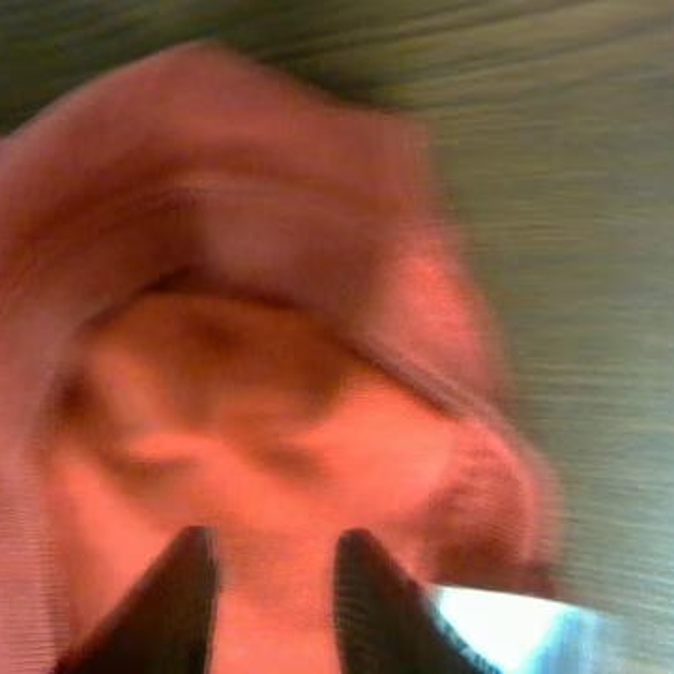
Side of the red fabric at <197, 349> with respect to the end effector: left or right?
left
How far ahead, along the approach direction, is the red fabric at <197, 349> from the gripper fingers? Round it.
0.04 m
